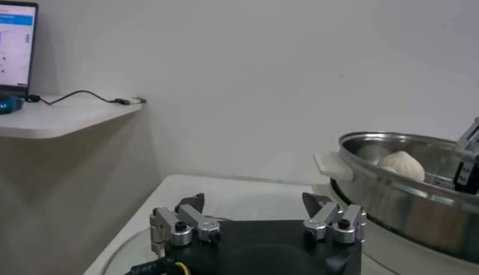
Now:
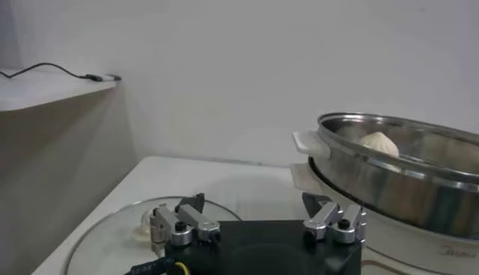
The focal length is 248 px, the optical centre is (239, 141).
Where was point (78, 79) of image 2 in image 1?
[108, 104]
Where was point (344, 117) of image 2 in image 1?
[366, 136]
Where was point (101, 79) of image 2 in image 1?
[128, 103]
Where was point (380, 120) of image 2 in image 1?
[403, 138]
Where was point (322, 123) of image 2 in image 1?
[343, 144]
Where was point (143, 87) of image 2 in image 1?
[167, 108]
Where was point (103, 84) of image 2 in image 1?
[130, 107]
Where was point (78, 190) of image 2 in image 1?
[106, 207]
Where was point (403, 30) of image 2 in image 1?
[424, 45]
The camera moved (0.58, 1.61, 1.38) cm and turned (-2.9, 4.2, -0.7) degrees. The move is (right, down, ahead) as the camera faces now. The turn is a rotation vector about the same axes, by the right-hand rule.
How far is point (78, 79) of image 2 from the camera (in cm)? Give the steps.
In image 1: (108, 104)
Lens distortion: small
Without the rotation = (108, 104) rotated by (2.9, -4.2, 0.7) degrees = (83, 87)
Disparity in y = 87 - 79 = 8 px, too small to triangulate
Estimated depth: about 60.5 cm
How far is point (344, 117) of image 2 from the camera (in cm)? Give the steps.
In image 1: (366, 136)
Lens distortion: small
Without the rotation = (366, 136) rotated by (2.9, -4.2, 0.7) degrees = (344, 125)
Disparity in y = 125 - 117 = 8 px, too small to triangulate
Estimated depth: about 48.7 cm
